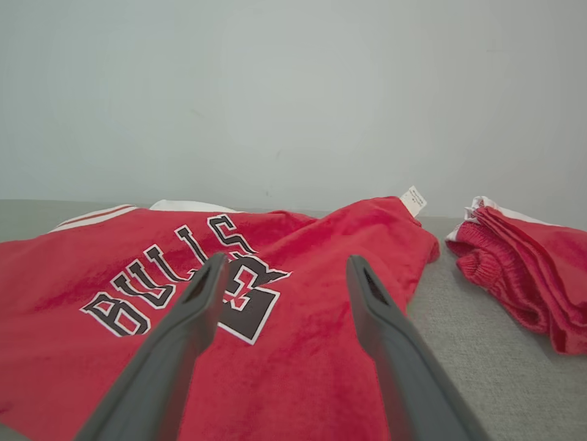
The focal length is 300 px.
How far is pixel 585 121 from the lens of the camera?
0.540 metres

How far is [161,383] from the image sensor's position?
0.062 metres

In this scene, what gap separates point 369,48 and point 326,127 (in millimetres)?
155

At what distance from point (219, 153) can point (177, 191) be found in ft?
0.484

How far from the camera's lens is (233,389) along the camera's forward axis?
6.93 inches

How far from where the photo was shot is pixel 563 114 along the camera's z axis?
539 mm

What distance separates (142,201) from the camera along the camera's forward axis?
72.7cm

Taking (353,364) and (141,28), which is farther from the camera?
(141,28)

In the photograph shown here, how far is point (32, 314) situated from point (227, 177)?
0.493 meters

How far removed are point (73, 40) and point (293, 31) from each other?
16.81 inches

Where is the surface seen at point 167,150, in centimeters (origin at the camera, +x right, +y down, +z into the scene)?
(-27.8, -15.2, 65.2)

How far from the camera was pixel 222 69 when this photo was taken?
1.832 ft

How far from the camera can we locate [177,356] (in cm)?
6.9

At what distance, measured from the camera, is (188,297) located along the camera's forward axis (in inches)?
3.36

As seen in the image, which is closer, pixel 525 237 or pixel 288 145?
pixel 525 237

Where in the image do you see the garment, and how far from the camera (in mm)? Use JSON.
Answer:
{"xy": [298, 355], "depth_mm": 190}

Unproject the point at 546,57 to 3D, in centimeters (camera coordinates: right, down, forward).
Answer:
(43.4, -27.8, 49.7)

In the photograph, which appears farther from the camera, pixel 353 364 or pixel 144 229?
pixel 144 229
